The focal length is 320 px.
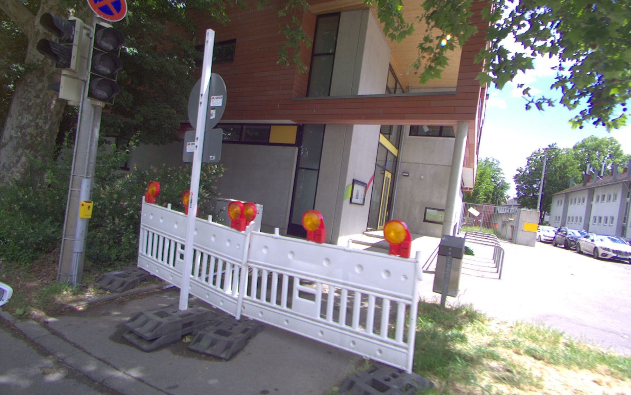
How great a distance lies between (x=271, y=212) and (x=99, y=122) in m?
7.33

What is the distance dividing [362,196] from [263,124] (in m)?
4.29

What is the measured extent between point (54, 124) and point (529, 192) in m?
72.7

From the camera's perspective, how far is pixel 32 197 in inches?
200

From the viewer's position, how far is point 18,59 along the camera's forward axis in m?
6.38

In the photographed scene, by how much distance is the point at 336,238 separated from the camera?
10.1 m

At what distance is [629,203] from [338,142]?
43842 mm

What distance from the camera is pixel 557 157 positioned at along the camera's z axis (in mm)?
61105

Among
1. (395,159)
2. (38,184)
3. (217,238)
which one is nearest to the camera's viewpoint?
(217,238)

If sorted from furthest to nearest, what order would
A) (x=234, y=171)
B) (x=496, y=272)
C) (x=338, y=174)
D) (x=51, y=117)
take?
(x=234, y=171)
(x=338, y=174)
(x=496, y=272)
(x=51, y=117)

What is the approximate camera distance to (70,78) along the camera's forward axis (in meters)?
3.89

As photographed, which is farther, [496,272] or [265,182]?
[265,182]

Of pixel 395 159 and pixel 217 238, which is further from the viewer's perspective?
pixel 395 159

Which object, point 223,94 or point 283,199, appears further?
point 283,199

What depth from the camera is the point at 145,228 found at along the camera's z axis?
4.53 metres

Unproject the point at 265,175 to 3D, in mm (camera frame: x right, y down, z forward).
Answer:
(-1791, -1020, 11305)

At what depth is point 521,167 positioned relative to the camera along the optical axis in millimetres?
65270

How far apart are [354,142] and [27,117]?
25.4ft

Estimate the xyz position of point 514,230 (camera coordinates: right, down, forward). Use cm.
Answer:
(1202, 143, 1971)

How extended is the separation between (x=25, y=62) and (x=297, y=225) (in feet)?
24.4

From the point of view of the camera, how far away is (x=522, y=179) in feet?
213

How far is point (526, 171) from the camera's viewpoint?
6373 cm

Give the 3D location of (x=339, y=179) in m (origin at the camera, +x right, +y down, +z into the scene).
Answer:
(0.71, -0.79, 10.12)
